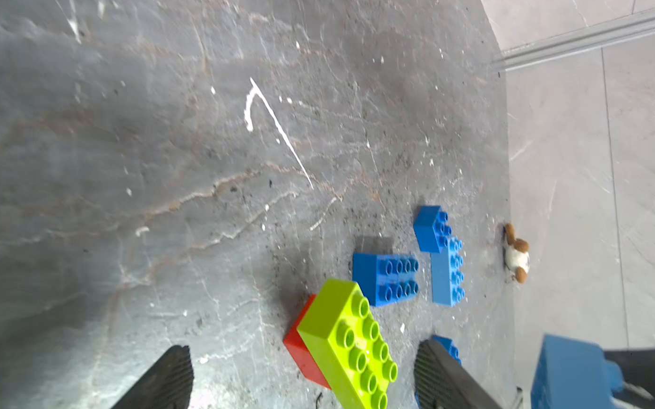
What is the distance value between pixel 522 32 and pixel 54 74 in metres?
0.88

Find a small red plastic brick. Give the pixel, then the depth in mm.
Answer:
[299, 351], 169 mm

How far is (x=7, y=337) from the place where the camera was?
85mm

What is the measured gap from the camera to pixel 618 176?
68.9 centimetres

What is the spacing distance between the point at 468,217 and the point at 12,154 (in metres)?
0.48

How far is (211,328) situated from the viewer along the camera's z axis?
0.450 feet

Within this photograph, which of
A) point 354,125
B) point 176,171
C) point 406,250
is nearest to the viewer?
point 176,171

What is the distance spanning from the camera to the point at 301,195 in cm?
18.5

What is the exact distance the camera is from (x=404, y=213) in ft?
0.98

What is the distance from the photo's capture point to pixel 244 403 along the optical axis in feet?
0.49

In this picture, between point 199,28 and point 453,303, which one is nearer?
point 199,28

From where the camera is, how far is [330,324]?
14.8 centimetres

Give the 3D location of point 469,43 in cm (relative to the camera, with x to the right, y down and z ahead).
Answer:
(22.3, -24.0, 51.0)

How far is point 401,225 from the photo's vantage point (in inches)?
11.53

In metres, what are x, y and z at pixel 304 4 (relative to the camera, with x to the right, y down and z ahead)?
(-0.015, -0.117, 0.190)

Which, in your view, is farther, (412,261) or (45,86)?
(412,261)

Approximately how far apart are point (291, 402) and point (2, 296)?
0.14 metres

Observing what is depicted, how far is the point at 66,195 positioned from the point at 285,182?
0.10 metres
